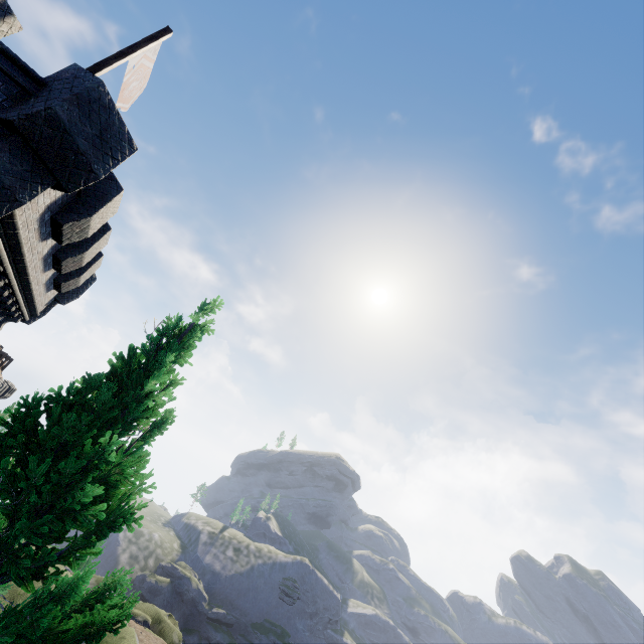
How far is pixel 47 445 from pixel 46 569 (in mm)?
1577

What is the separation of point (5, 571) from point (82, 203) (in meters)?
7.61

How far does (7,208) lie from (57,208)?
204 cm

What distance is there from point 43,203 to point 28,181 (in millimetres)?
1153

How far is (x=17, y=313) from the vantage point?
11391 millimetres

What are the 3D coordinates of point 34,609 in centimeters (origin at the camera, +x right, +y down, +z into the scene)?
(-260, 260, 291)

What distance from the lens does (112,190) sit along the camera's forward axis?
8.38m

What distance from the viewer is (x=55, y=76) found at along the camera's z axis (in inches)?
245

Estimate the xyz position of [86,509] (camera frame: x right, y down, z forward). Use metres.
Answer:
(-2.61, 2.08, 3.56)

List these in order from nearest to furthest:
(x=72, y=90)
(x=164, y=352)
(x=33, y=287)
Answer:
(x=164, y=352)
(x=72, y=90)
(x=33, y=287)

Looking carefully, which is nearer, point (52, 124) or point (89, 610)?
point (89, 610)

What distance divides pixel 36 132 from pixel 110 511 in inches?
246

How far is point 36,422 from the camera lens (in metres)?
3.64

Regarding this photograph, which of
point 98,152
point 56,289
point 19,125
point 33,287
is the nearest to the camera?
point 19,125

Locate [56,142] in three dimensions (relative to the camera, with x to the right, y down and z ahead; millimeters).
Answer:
(-4777, -3236, 5801)

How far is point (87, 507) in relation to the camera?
137 inches

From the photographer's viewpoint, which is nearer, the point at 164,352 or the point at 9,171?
the point at 164,352

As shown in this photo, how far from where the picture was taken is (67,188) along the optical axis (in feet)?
20.7

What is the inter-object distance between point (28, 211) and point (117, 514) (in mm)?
6258

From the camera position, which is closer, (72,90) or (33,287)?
(72,90)

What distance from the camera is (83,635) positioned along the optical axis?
11.3ft

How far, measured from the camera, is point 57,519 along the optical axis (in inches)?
137

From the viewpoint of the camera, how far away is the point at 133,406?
166 inches
